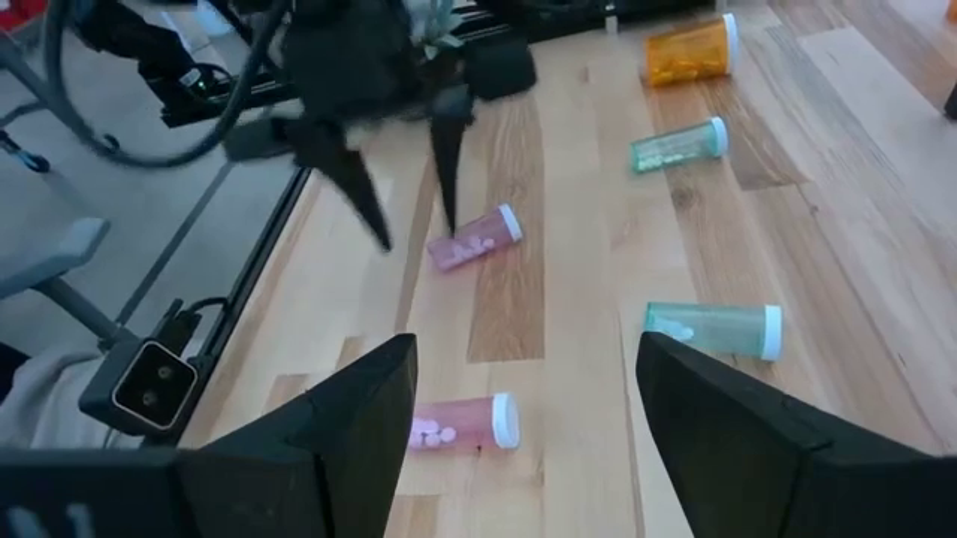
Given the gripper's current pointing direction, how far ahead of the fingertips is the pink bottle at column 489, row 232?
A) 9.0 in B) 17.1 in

A

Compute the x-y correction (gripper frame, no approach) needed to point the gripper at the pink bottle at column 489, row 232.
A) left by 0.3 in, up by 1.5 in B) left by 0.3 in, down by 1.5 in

B

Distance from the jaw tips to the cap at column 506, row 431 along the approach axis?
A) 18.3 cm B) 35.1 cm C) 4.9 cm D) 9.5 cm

D

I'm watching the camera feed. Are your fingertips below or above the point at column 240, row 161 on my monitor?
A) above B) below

B

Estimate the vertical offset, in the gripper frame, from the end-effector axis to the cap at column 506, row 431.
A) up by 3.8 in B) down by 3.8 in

B

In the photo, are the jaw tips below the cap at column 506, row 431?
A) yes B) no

B

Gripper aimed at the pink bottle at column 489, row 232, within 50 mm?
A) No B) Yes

B

